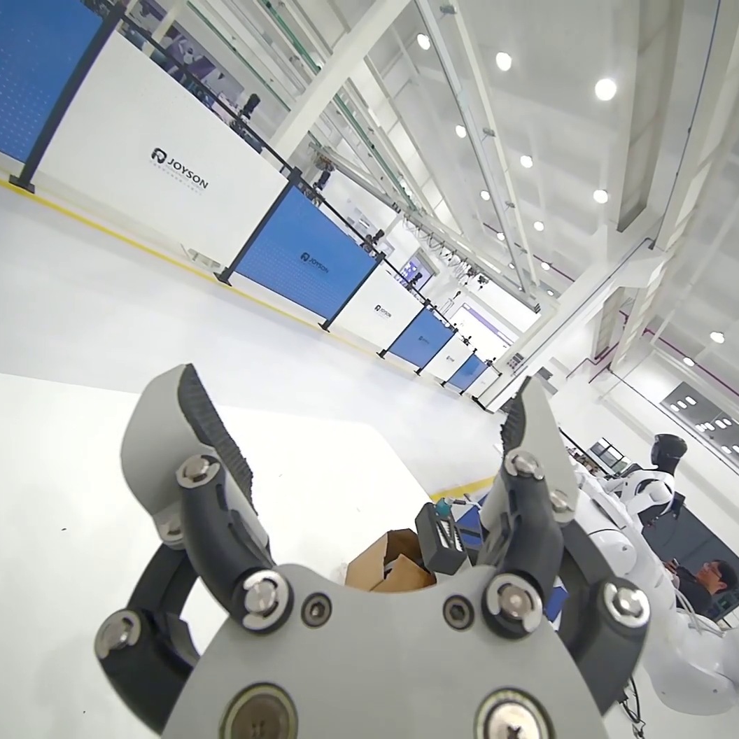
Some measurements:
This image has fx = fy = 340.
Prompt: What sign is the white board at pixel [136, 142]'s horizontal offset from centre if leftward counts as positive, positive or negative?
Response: positive

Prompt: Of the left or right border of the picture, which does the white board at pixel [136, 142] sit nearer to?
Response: left

